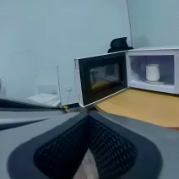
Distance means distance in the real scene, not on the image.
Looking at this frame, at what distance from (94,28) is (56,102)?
1.45 m

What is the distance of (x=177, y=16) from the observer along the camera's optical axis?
1100 mm

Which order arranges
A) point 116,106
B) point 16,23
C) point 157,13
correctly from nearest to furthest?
point 116,106 → point 157,13 → point 16,23

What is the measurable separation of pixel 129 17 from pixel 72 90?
1671 millimetres

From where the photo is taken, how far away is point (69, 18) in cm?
196.4

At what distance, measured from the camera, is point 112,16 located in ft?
6.97

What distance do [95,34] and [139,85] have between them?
65.58 inches

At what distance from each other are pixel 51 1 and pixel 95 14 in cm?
84.4

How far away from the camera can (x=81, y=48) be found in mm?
2168

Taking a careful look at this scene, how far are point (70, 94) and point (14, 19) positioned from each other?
5.386ft

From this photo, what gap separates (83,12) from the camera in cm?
198.6

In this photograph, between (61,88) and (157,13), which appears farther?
(61,88)

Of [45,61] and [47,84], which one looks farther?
[45,61]

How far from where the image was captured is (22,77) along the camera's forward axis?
2.06 m

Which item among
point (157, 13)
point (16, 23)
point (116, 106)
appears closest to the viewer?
point (116, 106)

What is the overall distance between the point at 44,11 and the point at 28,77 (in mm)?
1181

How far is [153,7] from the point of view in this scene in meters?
1.39

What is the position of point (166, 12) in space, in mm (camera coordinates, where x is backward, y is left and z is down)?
(-1216, -966, -885)

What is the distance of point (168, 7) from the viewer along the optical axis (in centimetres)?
116.8

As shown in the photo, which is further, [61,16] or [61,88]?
[61,88]

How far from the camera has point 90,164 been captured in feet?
4.27

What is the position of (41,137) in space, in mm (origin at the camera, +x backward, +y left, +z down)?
(-74, 28, 29)

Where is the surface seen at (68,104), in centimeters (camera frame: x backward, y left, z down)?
(-238.4, 37.6, 27.6)
